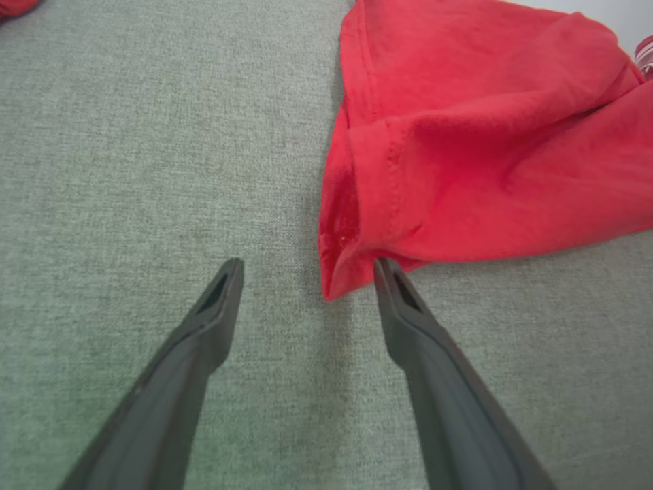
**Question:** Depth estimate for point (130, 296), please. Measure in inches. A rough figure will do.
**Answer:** roughly 4 in

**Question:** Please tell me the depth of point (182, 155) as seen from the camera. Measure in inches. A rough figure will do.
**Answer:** roughly 5 in

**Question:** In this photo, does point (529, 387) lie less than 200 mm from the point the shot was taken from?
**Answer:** yes

